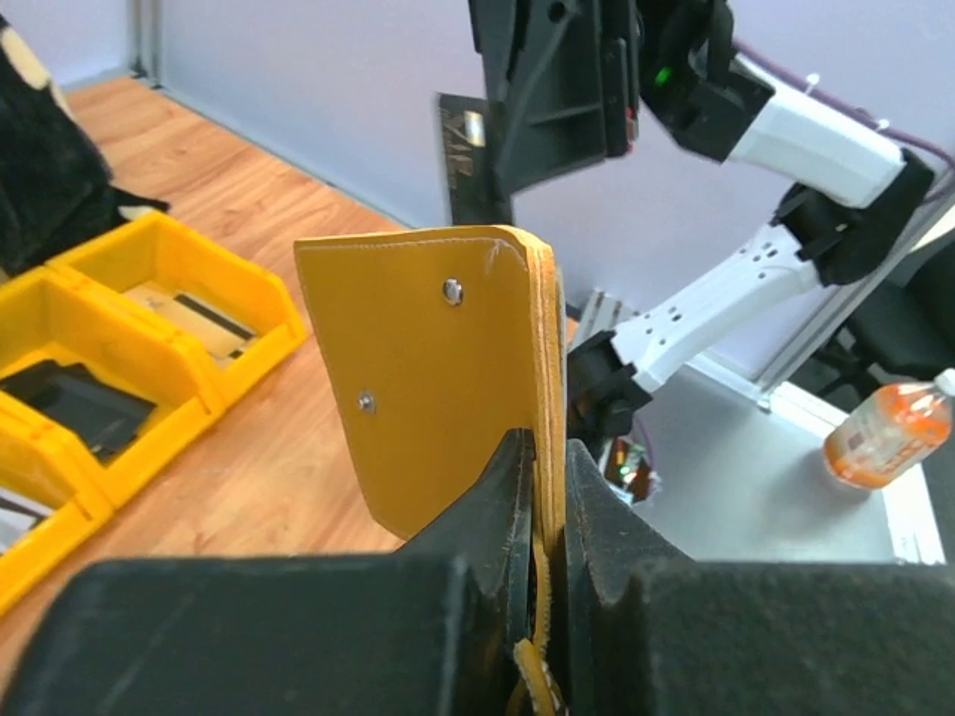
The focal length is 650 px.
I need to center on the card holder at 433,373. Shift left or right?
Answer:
Left.
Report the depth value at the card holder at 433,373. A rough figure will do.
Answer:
0.17 m.
